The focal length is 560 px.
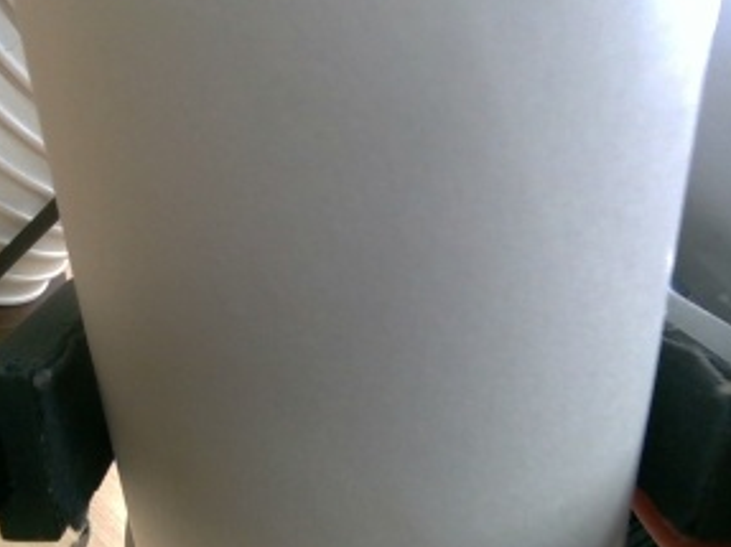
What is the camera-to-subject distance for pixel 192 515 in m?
0.062

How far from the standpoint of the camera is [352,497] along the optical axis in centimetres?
5.7

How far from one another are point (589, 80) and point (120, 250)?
0.147 ft

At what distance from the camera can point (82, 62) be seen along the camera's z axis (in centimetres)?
4.7

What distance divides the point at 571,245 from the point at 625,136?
10mm

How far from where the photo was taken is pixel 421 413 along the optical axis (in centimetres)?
5.4

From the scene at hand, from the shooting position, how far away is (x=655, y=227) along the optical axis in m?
0.056

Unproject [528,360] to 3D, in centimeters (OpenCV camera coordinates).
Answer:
(1.5, 0.8, 5.5)

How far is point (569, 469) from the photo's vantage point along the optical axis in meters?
0.062

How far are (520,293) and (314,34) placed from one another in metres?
0.029

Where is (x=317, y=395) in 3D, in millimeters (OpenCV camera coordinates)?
(-5, 12, 53)

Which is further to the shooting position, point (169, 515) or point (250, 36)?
point (169, 515)

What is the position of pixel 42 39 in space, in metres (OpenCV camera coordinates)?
(-0.031, -0.022, 0.049)

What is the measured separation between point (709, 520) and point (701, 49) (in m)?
0.054

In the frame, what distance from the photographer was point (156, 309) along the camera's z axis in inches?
2.10

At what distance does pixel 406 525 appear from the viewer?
0.059 metres

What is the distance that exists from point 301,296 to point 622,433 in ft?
0.133

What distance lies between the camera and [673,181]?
57 mm
